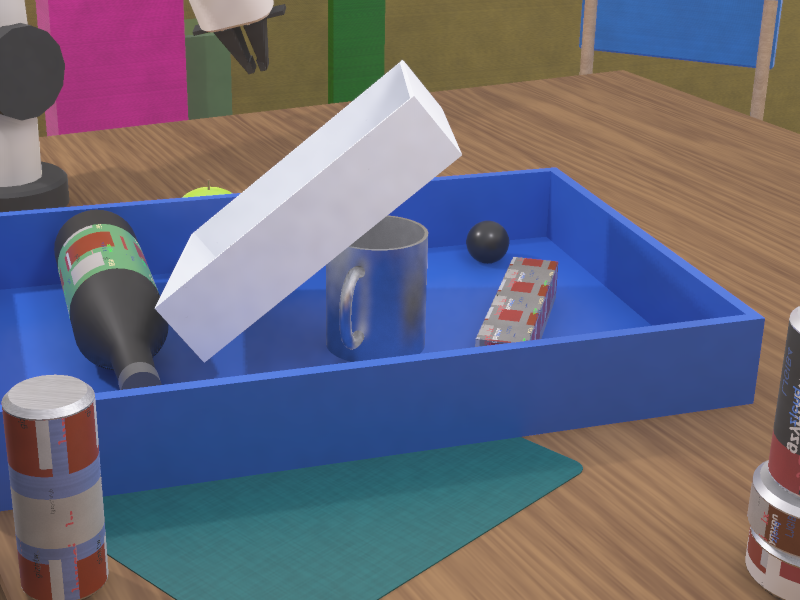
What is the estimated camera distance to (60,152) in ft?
5.49

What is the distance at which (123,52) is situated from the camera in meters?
2.72

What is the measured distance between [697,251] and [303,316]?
1.446 ft

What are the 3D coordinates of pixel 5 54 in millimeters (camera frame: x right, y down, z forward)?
(-399, -248, 1368)

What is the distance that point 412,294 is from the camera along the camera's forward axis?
111.8 centimetres

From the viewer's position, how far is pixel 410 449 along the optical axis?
1000mm

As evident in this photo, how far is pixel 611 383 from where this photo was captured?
1.03m

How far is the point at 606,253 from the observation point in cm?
128.9

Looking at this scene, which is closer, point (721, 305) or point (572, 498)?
point (572, 498)

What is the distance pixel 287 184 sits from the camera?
123.5 centimetres

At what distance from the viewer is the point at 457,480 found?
0.97 metres

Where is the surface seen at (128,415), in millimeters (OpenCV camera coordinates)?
(-184, 78, 918)

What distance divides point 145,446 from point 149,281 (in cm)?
22.5

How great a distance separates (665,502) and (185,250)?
1.568 ft

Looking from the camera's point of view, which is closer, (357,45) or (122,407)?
(122,407)

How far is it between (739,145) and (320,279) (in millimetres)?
718

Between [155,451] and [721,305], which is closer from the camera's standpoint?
[155,451]
